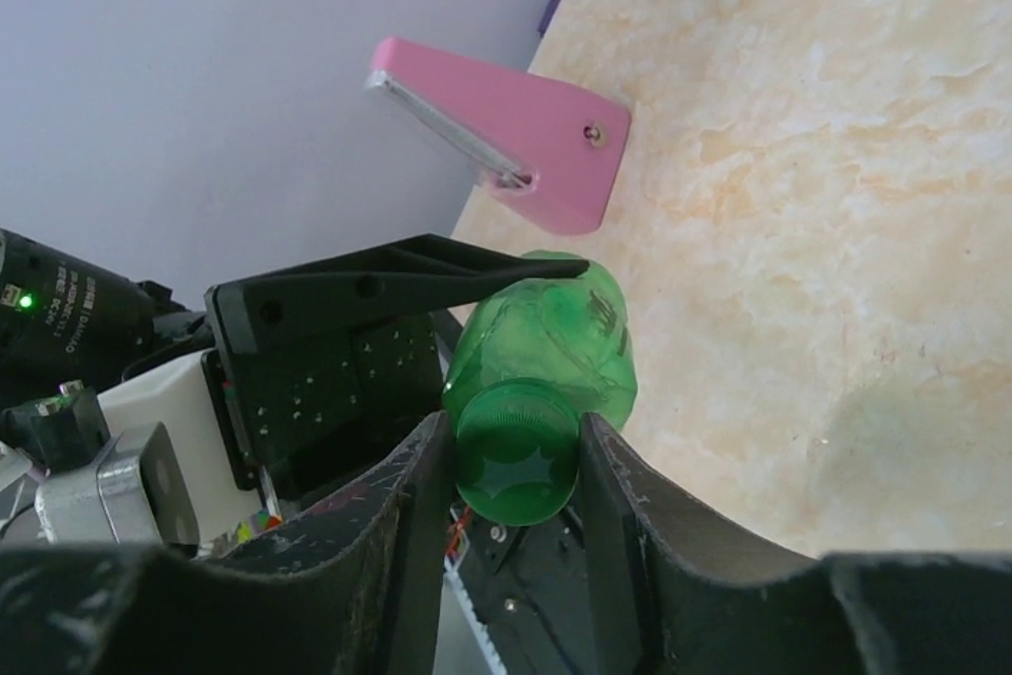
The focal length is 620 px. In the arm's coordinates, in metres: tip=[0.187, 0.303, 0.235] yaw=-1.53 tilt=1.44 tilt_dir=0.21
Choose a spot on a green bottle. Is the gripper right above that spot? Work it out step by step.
Green bottle: pixel (543, 358)
Where the gripper would land: (517, 420)
Gap right in the picture ≈ -0.006 m (as if seen from straight overhead; perspective puts the point's pixel right of the landing spot)
Gap up in the picture ≈ 0.023 m
Picture right, in the arm's axes = (cos(yaw), sin(yaw)) = (cos(-1.53), sin(-1.53)) = (0.041, -0.999)
Picture up, in the arm's axes = (-sin(yaw), cos(yaw)) = (0.999, 0.041)
Move = gap right · picture right + gap up · picture up = -0.006 · (0.041, -0.999) + 0.023 · (0.999, 0.041) = (0.023, 0.007) m
New position = tip + move = (0.187, 0.303) + (0.023, 0.007) = (0.210, 0.310) m
Length of the move = √(0.023² + 0.007²) = 0.024 m
Lined up (within 0.02 m)? 0.024 ≥ 0.02, so no
